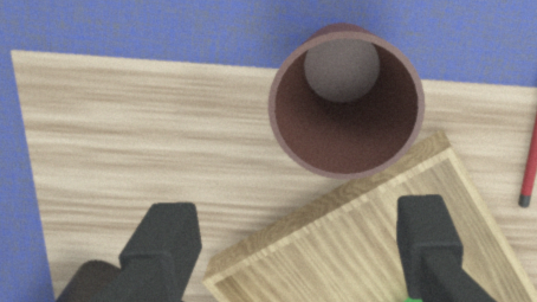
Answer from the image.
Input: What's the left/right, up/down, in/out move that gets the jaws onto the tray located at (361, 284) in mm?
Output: 30 mm to the right, 164 mm down, 185 mm forward.
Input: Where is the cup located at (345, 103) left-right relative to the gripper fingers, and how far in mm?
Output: 18 mm to the right.
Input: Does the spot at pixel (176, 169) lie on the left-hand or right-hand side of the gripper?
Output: Left.
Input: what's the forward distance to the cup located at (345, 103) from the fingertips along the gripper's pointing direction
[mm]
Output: 178 mm.
